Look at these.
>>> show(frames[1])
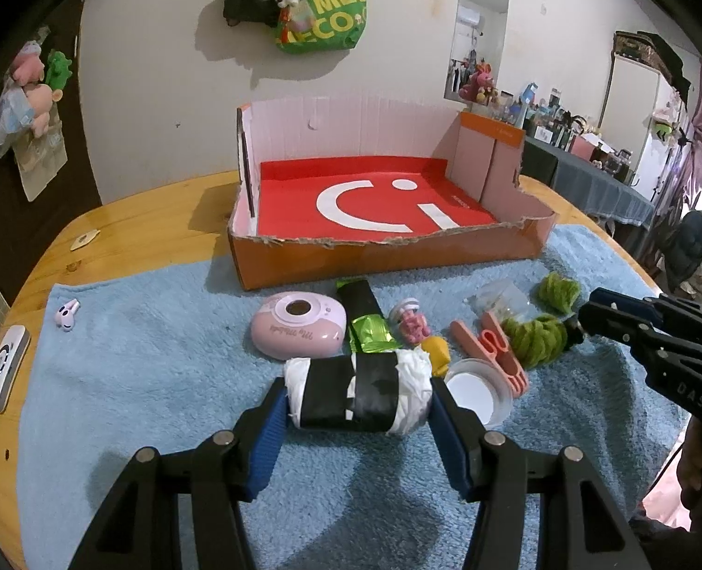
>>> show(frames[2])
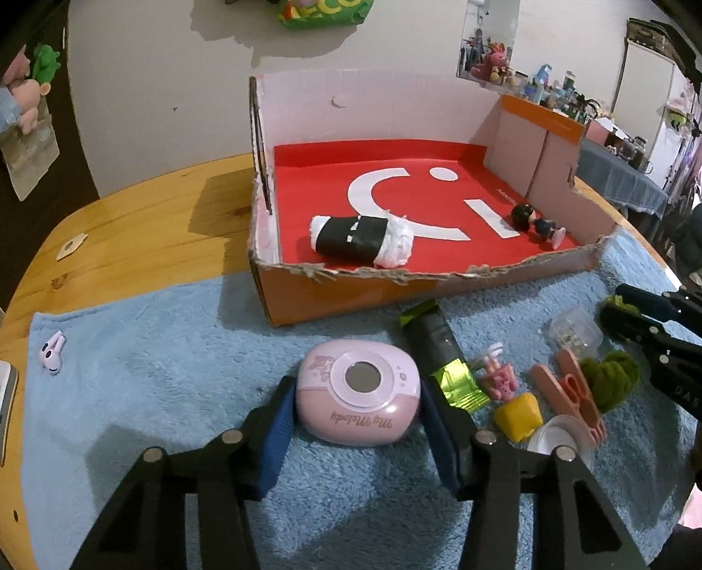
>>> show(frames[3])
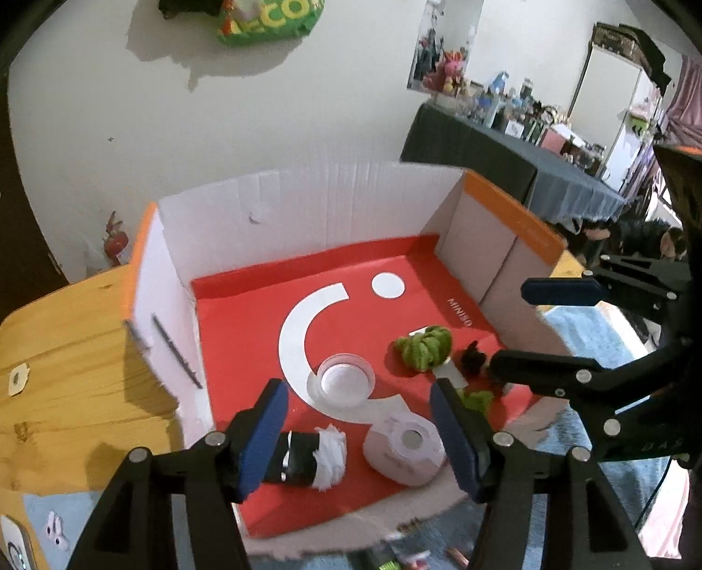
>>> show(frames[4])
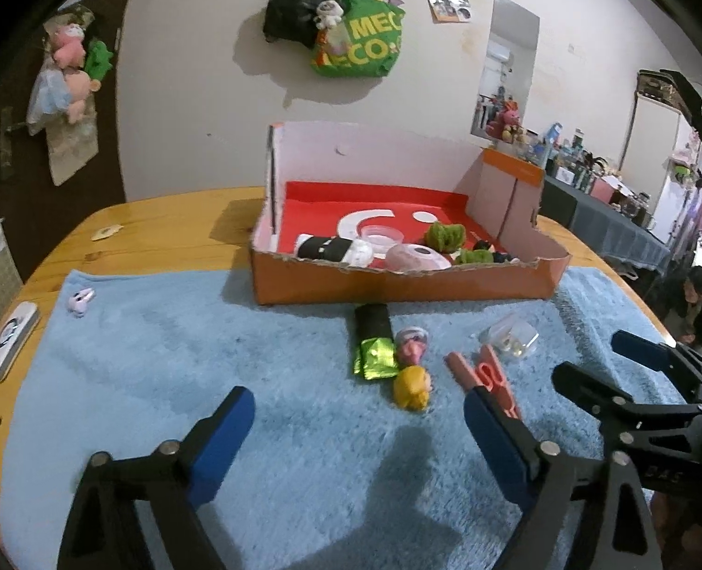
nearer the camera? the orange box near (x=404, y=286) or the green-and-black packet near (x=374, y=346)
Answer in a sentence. The green-and-black packet sits closer.
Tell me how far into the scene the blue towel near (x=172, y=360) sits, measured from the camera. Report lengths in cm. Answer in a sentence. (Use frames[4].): The camera is 14.9 centimetres from the blue towel near (x=172, y=360).
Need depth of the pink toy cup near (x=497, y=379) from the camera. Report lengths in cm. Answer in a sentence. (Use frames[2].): The depth is 11.3 centimetres.
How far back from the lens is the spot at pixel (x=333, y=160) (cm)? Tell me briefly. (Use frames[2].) Looks like 28.2 centimetres.
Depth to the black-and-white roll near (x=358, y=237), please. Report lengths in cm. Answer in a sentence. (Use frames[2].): The depth is 15.7 centimetres.
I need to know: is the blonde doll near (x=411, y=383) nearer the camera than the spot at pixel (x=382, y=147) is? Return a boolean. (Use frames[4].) True
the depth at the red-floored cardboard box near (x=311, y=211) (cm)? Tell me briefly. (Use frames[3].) Looks like 22.9 centimetres.
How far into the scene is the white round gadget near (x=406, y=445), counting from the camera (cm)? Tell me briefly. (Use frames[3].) Roughly 14.5 centimetres from the viewpoint.
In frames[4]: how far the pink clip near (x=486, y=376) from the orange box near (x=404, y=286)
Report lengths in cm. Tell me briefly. Best guess: 8.0 centimetres.
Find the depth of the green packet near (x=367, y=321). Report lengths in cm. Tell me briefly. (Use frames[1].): Maybe 16.1 centimetres.
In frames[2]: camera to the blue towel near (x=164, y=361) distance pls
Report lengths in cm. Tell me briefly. About 12.6 centimetres from the camera.
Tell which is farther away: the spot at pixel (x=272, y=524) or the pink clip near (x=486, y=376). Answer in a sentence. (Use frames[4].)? It's the pink clip near (x=486, y=376).
